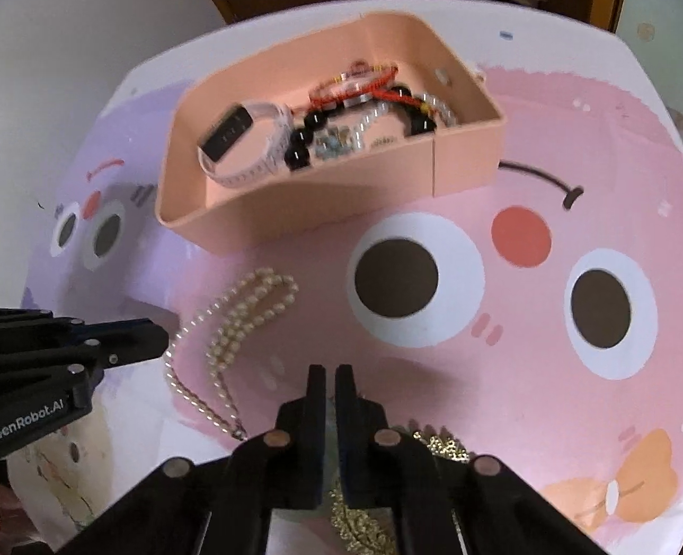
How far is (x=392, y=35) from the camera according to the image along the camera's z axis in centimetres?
17.7

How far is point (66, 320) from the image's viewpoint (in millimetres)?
129

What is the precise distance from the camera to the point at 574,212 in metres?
0.143

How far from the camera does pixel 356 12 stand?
0.242 m

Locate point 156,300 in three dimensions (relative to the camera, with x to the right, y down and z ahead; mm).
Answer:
(-123, 14, 190)

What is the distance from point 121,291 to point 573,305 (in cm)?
28.7

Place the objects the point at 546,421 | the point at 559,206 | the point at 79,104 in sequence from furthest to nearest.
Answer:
1. the point at 79,104
2. the point at 559,206
3. the point at 546,421

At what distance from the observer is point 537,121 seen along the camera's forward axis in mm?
164

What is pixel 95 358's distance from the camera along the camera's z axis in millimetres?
106

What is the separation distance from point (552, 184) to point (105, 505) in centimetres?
37.3

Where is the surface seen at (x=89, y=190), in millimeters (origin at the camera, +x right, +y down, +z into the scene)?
(-272, -99, 265)

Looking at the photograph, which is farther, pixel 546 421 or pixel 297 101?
pixel 297 101

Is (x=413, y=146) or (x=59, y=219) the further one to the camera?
(x=59, y=219)

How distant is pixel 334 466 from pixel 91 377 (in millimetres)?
114

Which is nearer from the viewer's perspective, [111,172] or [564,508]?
[564,508]

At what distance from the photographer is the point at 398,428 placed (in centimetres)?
13.3

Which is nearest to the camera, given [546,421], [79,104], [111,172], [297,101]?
[546,421]

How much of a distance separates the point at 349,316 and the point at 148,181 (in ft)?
0.691

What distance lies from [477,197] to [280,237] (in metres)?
0.110

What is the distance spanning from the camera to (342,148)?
0.568 feet

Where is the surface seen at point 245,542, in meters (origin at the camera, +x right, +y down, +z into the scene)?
(-0.017, 0.049, 0.044)

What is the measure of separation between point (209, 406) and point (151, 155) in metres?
0.227

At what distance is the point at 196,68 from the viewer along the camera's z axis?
0.279 metres
